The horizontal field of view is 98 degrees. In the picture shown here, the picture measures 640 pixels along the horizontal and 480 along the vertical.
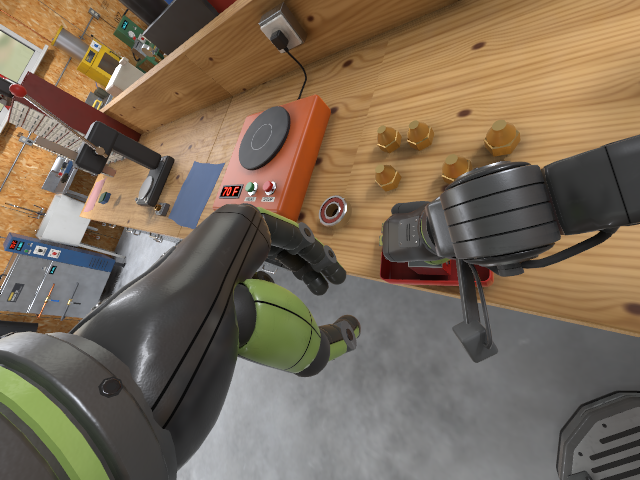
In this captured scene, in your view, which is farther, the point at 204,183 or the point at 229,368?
the point at 204,183

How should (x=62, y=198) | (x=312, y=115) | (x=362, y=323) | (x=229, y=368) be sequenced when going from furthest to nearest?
(x=62, y=198) > (x=362, y=323) > (x=312, y=115) > (x=229, y=368)

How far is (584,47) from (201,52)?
103.8 centimetres

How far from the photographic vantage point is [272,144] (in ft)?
2.31

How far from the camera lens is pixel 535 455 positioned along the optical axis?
0.93 meters

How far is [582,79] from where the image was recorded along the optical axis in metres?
0.41

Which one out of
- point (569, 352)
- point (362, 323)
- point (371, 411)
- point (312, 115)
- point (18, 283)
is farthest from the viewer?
point (18, 283)

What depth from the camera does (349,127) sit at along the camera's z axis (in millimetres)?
677

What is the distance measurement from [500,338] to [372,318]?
0.55 meters

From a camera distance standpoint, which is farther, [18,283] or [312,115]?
[18,283]

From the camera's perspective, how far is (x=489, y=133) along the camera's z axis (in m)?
0.43

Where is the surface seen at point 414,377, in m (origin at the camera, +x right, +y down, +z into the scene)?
(0.412, 0.599, 1.219)

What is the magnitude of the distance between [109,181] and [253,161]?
1.81 metres

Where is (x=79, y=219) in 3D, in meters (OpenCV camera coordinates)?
(-2.894, -0.247, 3.367)

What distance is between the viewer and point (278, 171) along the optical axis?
26.50 inches

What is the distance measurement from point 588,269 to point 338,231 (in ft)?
1.27

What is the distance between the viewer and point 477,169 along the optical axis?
19.8cm

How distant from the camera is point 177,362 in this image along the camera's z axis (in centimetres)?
6.8

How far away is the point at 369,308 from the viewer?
144.7cm

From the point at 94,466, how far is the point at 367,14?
878 mm

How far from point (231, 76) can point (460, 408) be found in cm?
153.9

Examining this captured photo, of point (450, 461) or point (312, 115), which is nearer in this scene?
point (312, 115)

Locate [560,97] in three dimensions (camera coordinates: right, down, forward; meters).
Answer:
(0.363, -0.215, 0.422)
